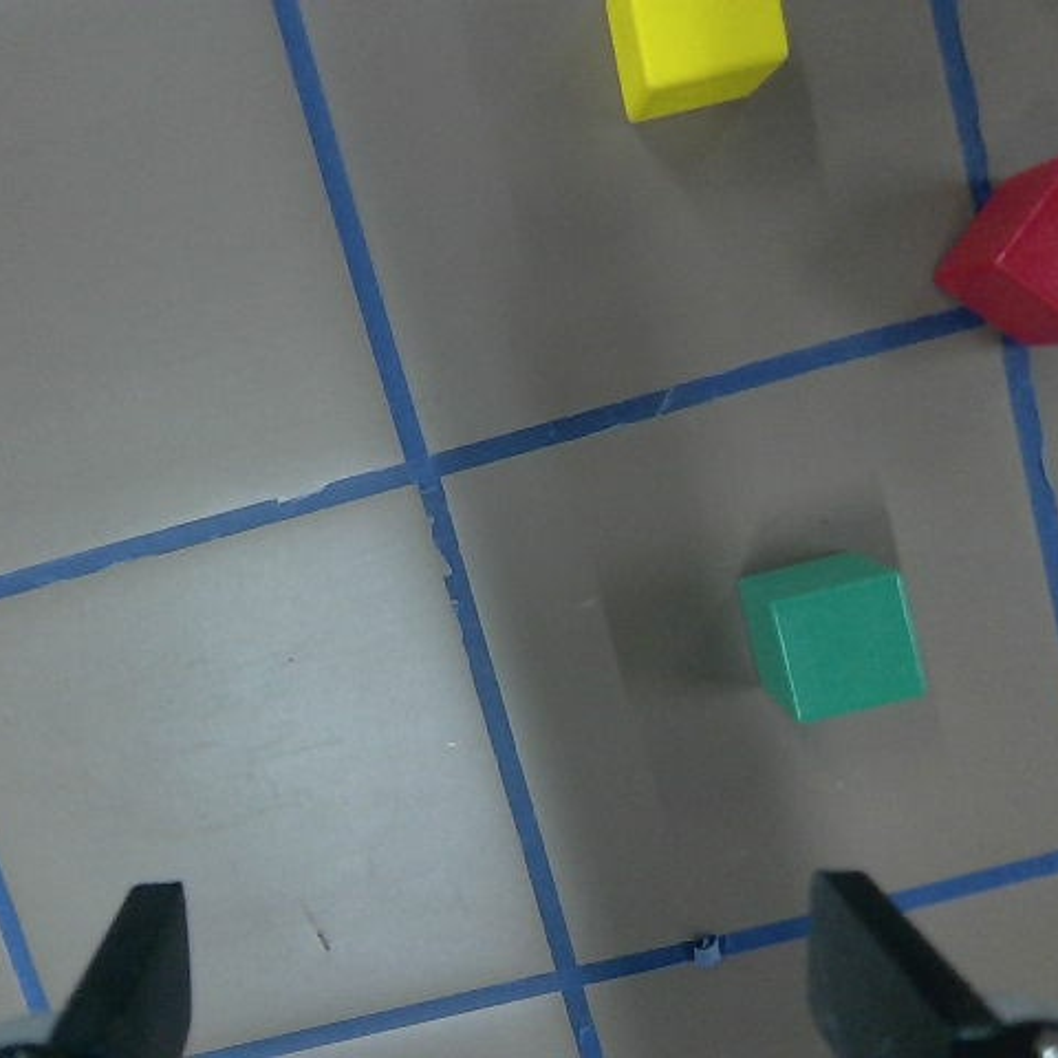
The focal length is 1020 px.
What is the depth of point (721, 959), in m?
0.450
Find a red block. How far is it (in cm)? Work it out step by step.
Location: (1030, 252)
Opposite edges: (1022, 173), (1022, 344)
Size in the image = 344 − 173 = 171 px
Real size ≈ 6.4 cm
Depth = focal length × real size / size in the image = 1020 × 6.4 / 171 = 38.2 cm
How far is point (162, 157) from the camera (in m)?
0.412
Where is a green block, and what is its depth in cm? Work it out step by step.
Location: (836, 640)
Opposite edges: (814, 558), (849, 713)
Size in the image = √((849 − 814)² + (713 − 558)²) = 159 px
Real size ≈ 6.3 cm
Depth = focal length × real size / size in the image = 1020 × 6.3 / 159 = 40.4 cm
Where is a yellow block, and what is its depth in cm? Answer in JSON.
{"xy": [702, 54], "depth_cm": 35.0}
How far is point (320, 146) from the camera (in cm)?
40.9
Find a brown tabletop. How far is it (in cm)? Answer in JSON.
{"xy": [117, 329], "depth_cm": 42.3}
